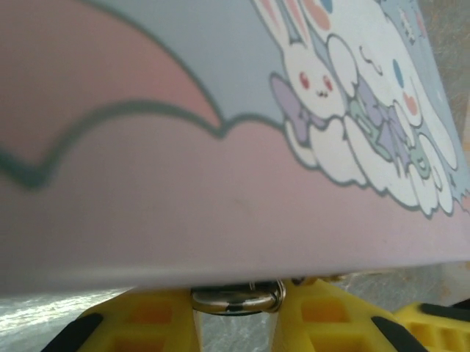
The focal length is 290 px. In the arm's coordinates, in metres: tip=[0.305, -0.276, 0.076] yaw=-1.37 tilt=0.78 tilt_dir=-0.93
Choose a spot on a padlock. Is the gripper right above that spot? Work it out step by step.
Padlock: pixel (237, 297)
Where the gripper would land: (148, 233)
Gap right in the picture ≈ -0.016 m (as if seen from straight overhead; perspective puts the point's pixel right of the landing spot)
Gap up in the picture ≈ 0.010 m (as if seen from straight overhead; perspective puts the point's pixel below the landing spot)
Picture right, in the arm's axes = (cos(yaw), sin(yaw)) = (cos(-1.37), sin(-1.37)) = (0.199, -0.980)
Picture up, in the arm's axes = (-sin(yaw), cos(yaw)) = (0.980, 0.199)
Move = gap right * picture right + gap up * picture up = -0.016 * (0.199, -0.980) + 0.010 * (0.980, 0.199) = (0.007, 0.018) m
Target = tip + move = (0.305, -0.276) + (0.007, 0.018) = (0.312, -0.258) m
Distance to move = sqrt(0.007^2 + 0.018^2) = 0.019 m
Lined up (within 0.02 m)? 0.019 < 0.02, so yes
